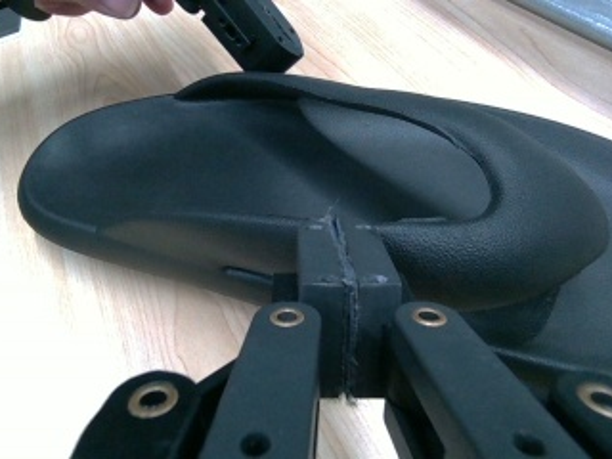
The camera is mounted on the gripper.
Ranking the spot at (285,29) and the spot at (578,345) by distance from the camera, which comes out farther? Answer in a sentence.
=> The spot at (285,29) sits farther back.
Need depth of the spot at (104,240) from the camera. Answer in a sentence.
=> The spot at (104,240) sits about 16.5 centimetres away.
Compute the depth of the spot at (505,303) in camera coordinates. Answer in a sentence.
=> Its depth is about 9.9 centimetres.
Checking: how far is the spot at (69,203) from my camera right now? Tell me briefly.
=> 17.6 centimetres, roughly.
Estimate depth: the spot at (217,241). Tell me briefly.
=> 13.0 centimetres or so.
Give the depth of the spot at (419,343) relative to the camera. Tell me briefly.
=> Looks like 6.5 centimetres.
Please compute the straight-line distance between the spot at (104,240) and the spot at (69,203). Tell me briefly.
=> roughly 2.8 centimetres
